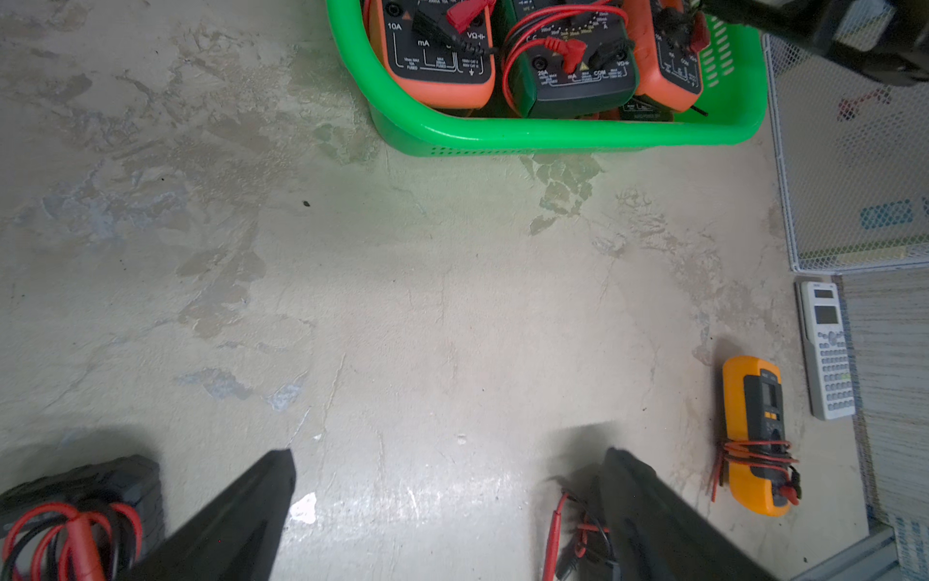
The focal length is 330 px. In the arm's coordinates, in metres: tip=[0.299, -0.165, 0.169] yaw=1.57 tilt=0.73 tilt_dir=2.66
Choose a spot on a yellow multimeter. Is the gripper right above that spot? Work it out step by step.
Yellow multimeter: at (754, 436)
Going straight down, the gripper lands at: (373, 393)
Gap right in the picture ≈ 0.361 m
Gap up in the picture ≈ -0.055 m
Picture right, in the arm's axes = (cos(yaw), sin(yaw)) = (cos(1.57), sin(1.57)) = (0.001, 1.000)
Picture up, in the arm's axes = (-sin(yaw), cos(yaw)) = (-1.000, 0.001)
Move = gap right · picture right + gap up · picture up = 0.361 · (0.001, 1.000) + (-0.055) · (-1.000, 0.001) = (0.055, 0.361) m
Goal = tip + move = (0.299, -0.165) + (0.055, 0.361) = (0.354, 0.196) m
Distance to move = √(0.055² + 0.361²) = 0.365 m
Lined up (within 0.02 m)? 0.365 ≥ 0.02, so no
